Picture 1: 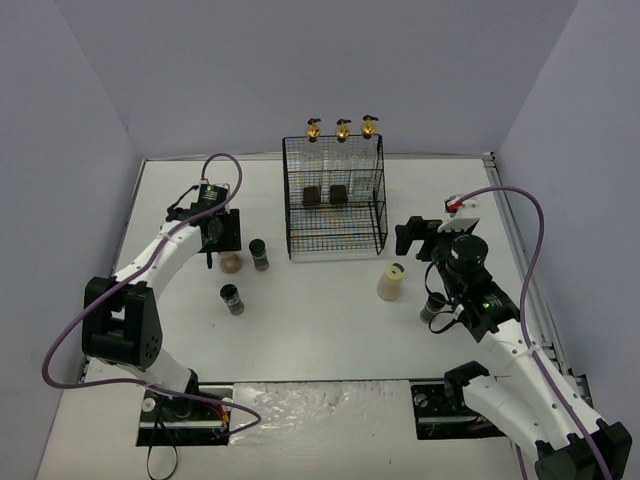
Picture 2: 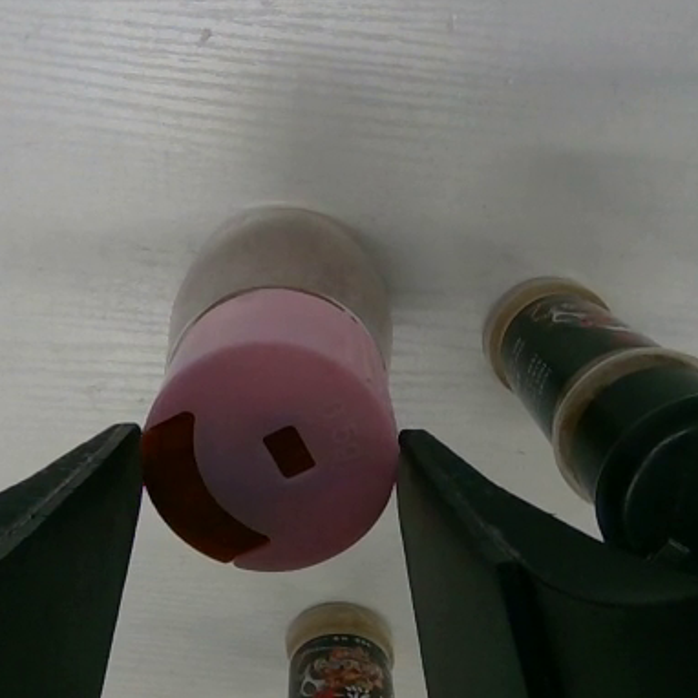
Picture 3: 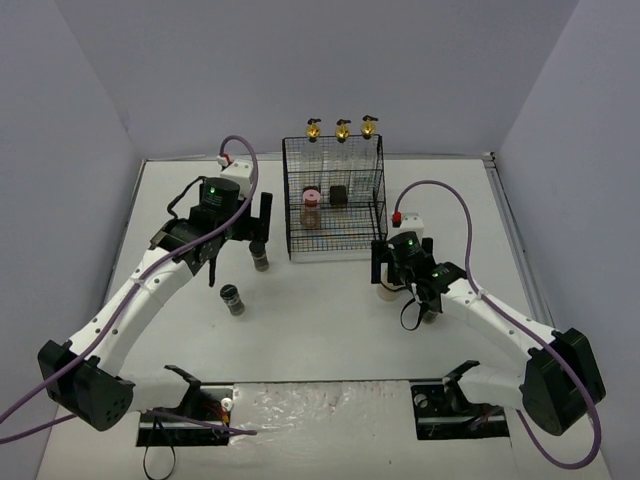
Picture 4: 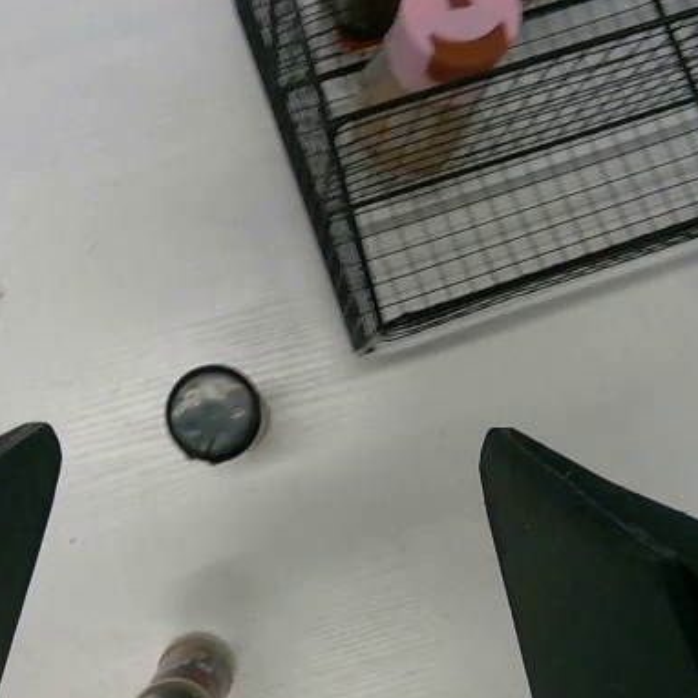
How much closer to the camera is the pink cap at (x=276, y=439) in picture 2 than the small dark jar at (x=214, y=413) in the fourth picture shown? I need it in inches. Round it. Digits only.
7
